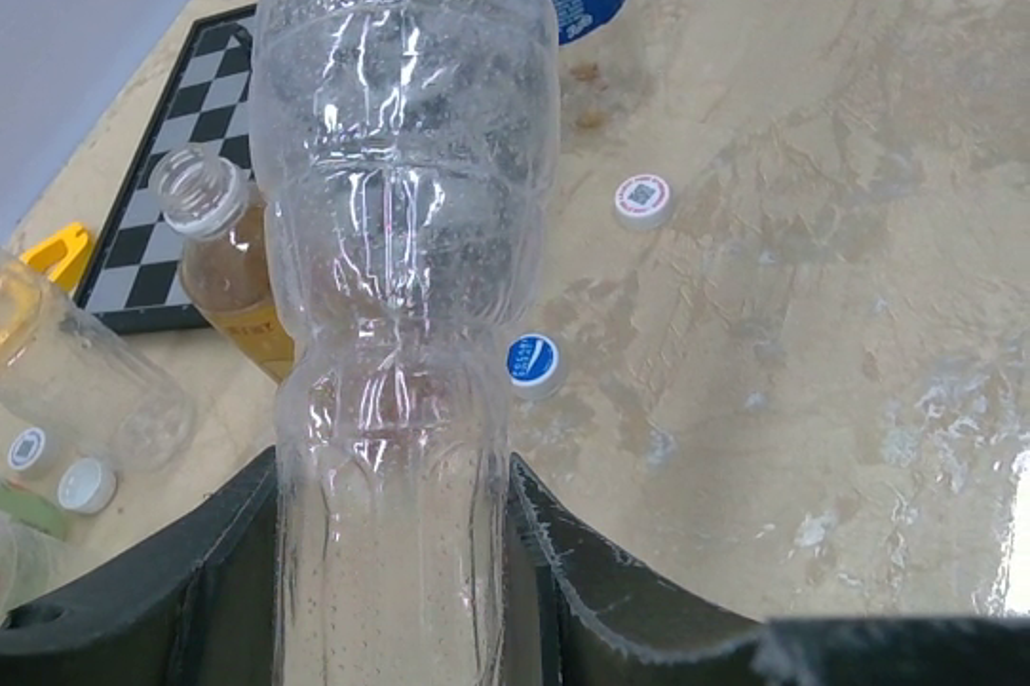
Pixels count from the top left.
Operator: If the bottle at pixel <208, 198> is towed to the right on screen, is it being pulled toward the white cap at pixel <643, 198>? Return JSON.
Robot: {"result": "yes"}
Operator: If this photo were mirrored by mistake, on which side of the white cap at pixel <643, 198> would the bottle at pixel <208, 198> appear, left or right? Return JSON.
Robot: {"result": "right"}
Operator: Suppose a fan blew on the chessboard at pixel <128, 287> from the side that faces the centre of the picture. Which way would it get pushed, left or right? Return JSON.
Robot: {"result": "left"}
